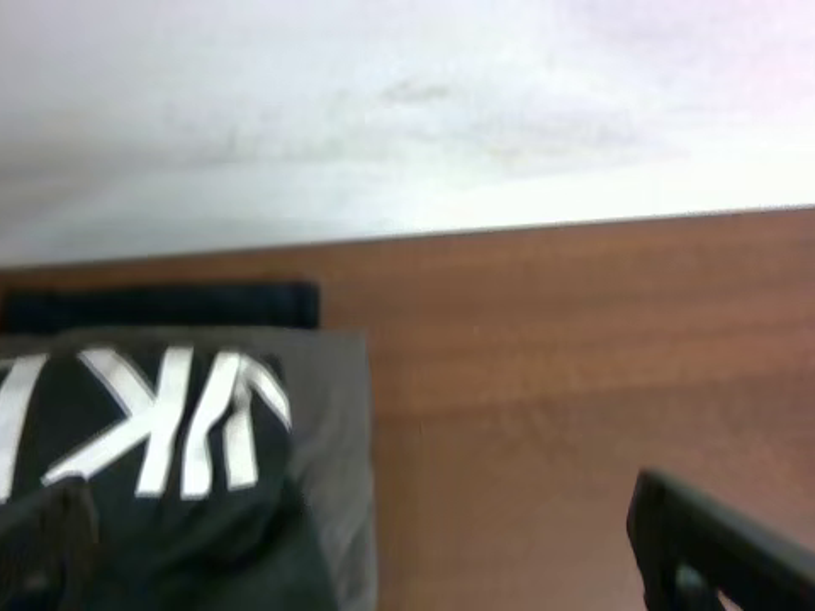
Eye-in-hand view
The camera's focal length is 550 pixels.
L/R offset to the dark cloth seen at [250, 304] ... Left by 3.6 in.
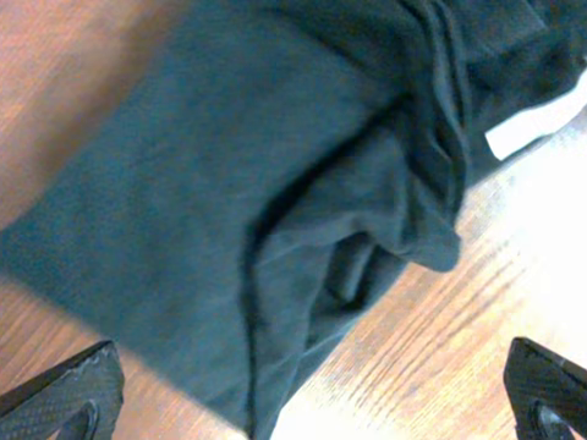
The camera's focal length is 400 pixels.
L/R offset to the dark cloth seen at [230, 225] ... Left by 1.5 in.
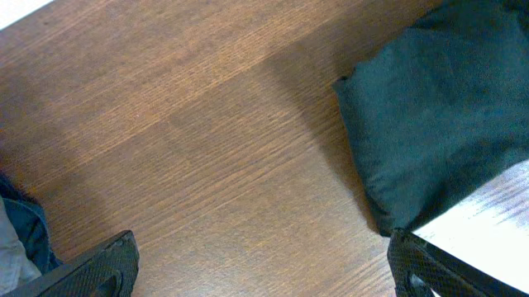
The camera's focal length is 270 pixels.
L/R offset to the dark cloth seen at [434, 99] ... Right by 6.2 in.
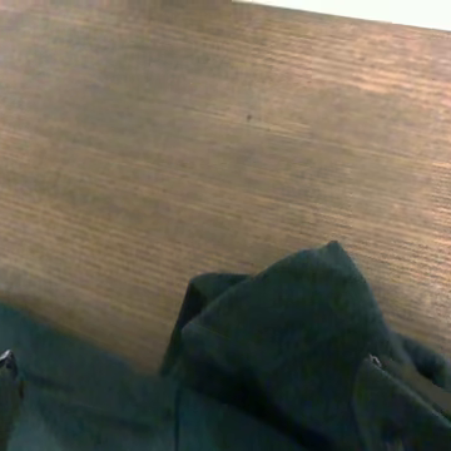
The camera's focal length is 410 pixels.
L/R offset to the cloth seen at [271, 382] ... Right by 0.9 in.
